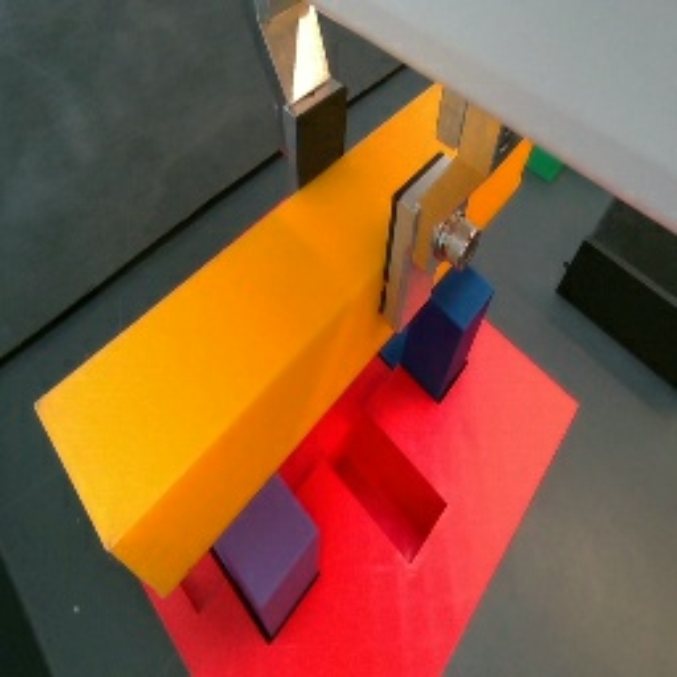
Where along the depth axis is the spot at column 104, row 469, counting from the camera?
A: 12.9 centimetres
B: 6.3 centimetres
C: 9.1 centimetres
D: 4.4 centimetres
C
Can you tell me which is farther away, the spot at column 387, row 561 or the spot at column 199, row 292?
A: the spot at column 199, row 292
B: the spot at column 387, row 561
B
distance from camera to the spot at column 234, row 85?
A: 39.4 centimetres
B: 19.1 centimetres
A
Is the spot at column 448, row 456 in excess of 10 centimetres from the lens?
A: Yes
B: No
A
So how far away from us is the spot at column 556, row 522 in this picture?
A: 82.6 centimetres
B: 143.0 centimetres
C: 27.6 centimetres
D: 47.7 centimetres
C
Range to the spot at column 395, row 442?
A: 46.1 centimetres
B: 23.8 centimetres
B
